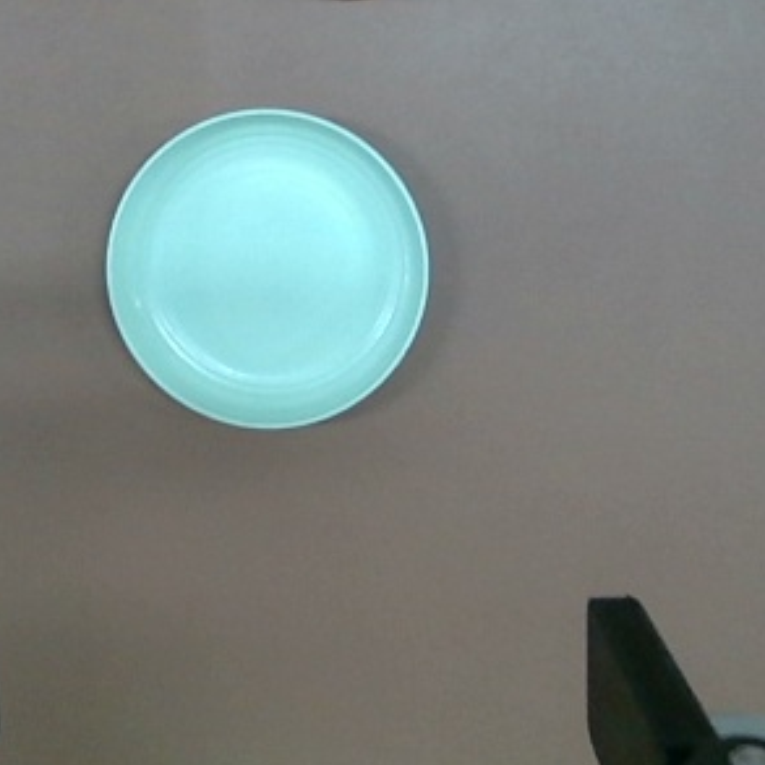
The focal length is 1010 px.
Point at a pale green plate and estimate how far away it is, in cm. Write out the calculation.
Pixel: (267, 244)
Edge pixels: (108, 268), (426, 268)
Apparent size = 426 − 108 = 318 px
Actual size ≈ 19.6 cm
Distance from the camera = focal length × actual size ÷ apparent size = 1010 × 19.6 ÷ 318 = 62.3 cm
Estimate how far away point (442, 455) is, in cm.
65.6
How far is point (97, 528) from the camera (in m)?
0.664
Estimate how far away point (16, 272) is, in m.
0.644
